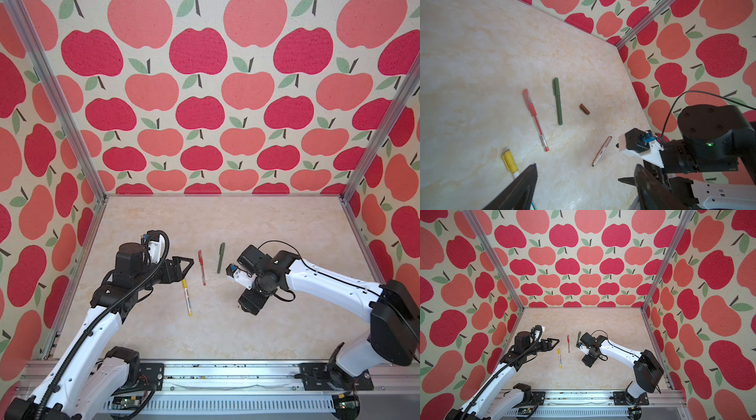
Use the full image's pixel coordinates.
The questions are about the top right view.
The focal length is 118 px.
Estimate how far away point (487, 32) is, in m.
0.290
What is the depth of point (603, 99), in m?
0.499
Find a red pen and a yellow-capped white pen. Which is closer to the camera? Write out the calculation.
Red pen: pixel (535, 118), depth ≈ 28.3 cm
Yellow-capped white pen: pixel (509, 164), depth ≈ 21.9 cm
Depths: 21.9 < 28.3
Closer to the camera: yellow-capped white pen
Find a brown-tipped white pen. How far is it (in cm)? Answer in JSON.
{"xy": [602, 150], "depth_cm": 37.7}
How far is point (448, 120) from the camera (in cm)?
19.6
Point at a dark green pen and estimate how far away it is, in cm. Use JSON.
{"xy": [557, 100], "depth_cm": 34.0}
